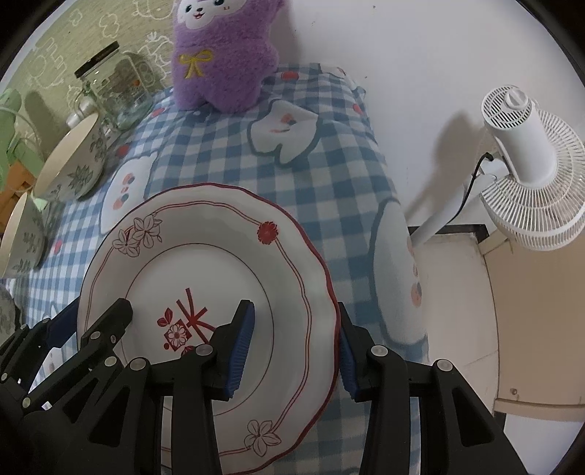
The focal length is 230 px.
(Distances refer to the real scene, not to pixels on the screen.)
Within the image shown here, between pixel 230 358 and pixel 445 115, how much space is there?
52.5 cm

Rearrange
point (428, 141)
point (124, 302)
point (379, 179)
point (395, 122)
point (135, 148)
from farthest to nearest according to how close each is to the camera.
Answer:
1. point (428, 141)
2. point (395, 122)
3. point (135, 148)
4. point (379, 179)
5. point (124, 302)

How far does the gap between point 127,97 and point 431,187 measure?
738mm

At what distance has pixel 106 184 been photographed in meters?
0.192

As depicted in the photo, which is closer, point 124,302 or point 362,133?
point 124,302

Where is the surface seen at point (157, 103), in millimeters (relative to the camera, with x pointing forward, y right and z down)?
(245, -205, -227)

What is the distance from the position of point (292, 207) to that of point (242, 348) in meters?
0.103

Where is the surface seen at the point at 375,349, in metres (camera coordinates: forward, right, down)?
(0.076, 0.032, 0.037)

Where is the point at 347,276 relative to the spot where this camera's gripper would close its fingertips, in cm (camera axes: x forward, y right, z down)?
(0.8, 3.4, -2.0)

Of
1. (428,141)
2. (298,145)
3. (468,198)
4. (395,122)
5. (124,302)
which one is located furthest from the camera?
(428,141)

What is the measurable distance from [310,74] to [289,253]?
0.265m

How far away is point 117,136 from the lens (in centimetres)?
22.8

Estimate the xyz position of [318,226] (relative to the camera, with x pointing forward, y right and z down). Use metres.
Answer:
(0.151, 0.019, -0.016)

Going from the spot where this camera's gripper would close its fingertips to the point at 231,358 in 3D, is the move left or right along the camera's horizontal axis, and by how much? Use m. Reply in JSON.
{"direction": "left", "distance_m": 0.023}

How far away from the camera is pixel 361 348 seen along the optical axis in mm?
79

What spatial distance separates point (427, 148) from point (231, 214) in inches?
19.91

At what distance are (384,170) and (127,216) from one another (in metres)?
0.196

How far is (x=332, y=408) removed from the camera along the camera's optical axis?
0.354ft

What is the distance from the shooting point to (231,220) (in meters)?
0.129

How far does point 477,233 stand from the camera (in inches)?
34.03

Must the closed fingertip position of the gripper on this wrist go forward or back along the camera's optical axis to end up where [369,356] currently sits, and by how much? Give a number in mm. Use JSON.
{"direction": "back", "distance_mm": 56}

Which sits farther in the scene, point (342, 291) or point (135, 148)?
point (135, 148)

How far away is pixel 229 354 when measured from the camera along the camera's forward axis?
7.5 cm

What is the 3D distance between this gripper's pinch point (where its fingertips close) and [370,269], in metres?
0.055

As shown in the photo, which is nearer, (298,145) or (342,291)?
(342,291)

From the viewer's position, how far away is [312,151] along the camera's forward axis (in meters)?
0.170

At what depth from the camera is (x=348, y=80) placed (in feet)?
0.825
